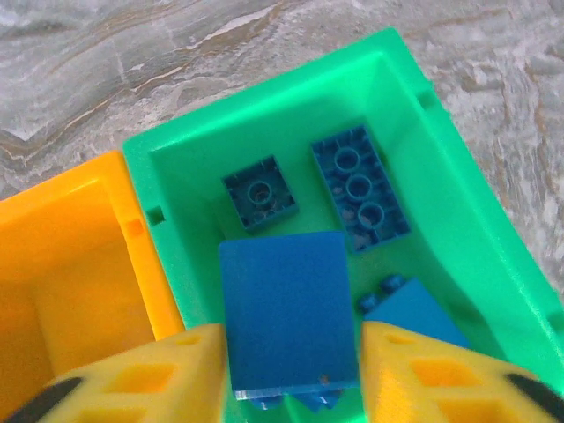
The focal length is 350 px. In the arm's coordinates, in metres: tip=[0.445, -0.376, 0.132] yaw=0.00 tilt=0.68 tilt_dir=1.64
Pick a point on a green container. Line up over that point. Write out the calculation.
Green container: at (464, 250)
Where the gripper would land: (291, 342)
Offset right in the image ≈ 0.069 m
Offset up in the image ≈ 0.030 m
Image right, in the arm's axes = (cos(yaw), sin(yaw)) = (cos(0.00), sin(0.00)) = (1.000, 0.000)
Image up, in the arm's axes = (-sin(yaw), cos(yaw)) = (0.000, 1.000)
Move = offset right × image right + offset up × image up = 0.069 × (1.000, 0.000) + 0.030 × (0.000, 1.000) = (0.069, 0.030) m
New position = tip + move = (0.445, -0.376) + (0.069, 0.030) = (0.514, -0.346) m
Distance to move = √(0.069² + 0.030²) = 0.075 m
Lined up to begin with (within 0.02 m)? 0.075 ≥ 0.02, so no
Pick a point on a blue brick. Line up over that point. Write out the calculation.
Blue brick: at (286, 294)
Where the gripper would land: (291, 342)
Offset right in the image ≈ 0.000 m
Offset up in the image ≈ 0.013 m
Image right, in the arm's axes = (cos(yaw), sin(yaw)) = (cos(0.00), sin(0.00)) = (1.000, 0.000)
Image up, in the arm's axes = (-sin(yaw), cos(yaw)) = (0.000, 1.000)
Move = offset right × image right + offset up × image up = 0.000 × (1.000, 0.000) + 0.013 × (0.000, 1.000) = (0.000, 0.013) m
New position = tip + move = (0.445, -0.376) + (0.000, 0.013) = (0.445, -0.363) m
Distance to move = √(0.000² + 0.013²) = 0.013 m
Lined up to begin with (within 0.02 m)? 0.013 < 0.02, so yes
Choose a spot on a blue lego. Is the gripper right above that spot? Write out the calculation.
Blue lego: at (368, 211)
Where the gripper would land: (291, 342)
Offset right in the image ≈ 0.036 m
Offset up in the image ≈ 0.055 m
Image right, in the arm's axes = (cos(yaw), sin(yaw)) = (cos(0.00), sin(0.00)) = (1.000, 0.000)
Image up, in the arm's axes = (-sin(yaw), cos(yaw)) = (0.000, 1.000)
Move = offset right × image right + offset up × image up = 0.036 × (1.000, 0.000) + 0.055 × (0.000, 1.000) = (0.036, 0.055) m
New position = tip + move = (0.445, -0.376) + (0.036, 0.055) = (0.481, -0.321) m
Distance to move = √(0.036² + 0.055²) = 0.066 m
Lined up (within 0.02 m)? 0.066 ≥ 0.02, so no
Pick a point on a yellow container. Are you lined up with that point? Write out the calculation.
Yellow container: at (86, 297)
Where the gripper would land: (291, 342)
Offset right in the image ≈ -0.126 m
Offset up in the image ≈ 0.011 m
Image right, in the arm's axes = (cos(yaw), sin(yaw)) = (cos(0.00), sin(0.00)) = (1.000, 0.000)
Image up, in the arm's axes = (-sin(yaw), cos(yaw)) = (0.000, 1.000)
Move = offset right × image right + offset up × image up = -0.126 × (1.000, 0.000) + 0.011 × (0.000, 1.000) = (-0.126, 0.011) m
New position = tip + move = (0.445, -0.376) + (-0.126, 0.011) = (0.319, -0.365) m
Distance to move = √((-0.126)² + 0.011²) = 0.126 m
Lined up (within 0.02 m)? 0.126 ≥ 0.02, so no
